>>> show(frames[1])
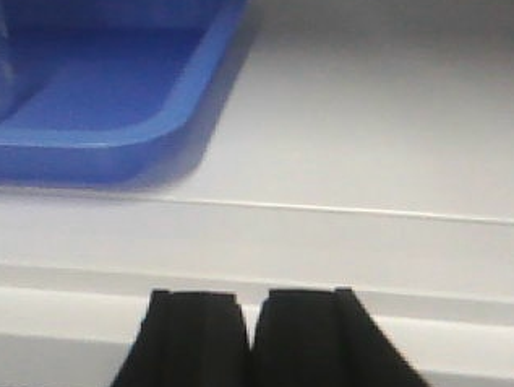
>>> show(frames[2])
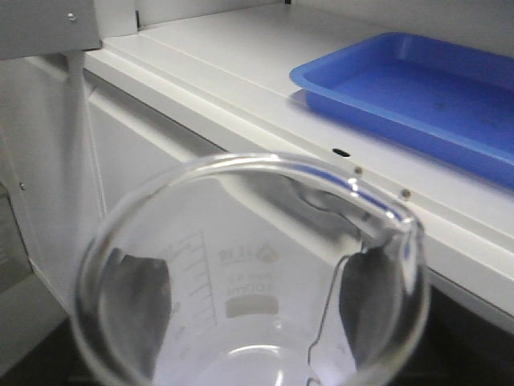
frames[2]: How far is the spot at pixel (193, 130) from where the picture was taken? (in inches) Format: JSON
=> {"answer_in": 16.8}
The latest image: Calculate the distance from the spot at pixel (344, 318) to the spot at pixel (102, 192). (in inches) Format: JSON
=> {"answer_in": 24.5}
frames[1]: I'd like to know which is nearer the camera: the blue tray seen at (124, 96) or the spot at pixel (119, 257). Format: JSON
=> {"answer": "spot at pixel (119, 257)"}
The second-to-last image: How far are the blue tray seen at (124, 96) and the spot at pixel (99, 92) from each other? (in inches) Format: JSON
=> {"answer_in": 0.6}
